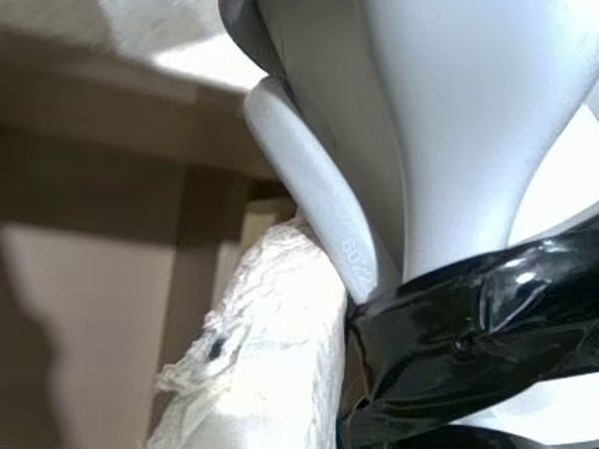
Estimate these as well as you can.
the point at (149,292) depth from viewpoint (cm) ... 83
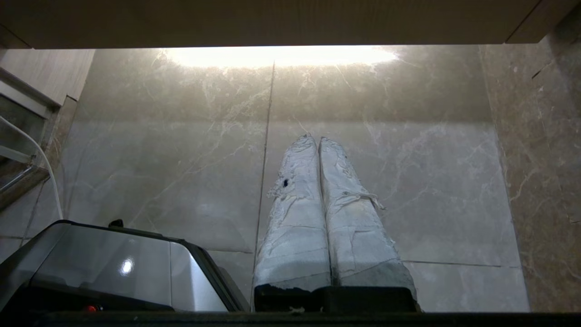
the point at (234,48) depth from viewpoint (cm) ... 76
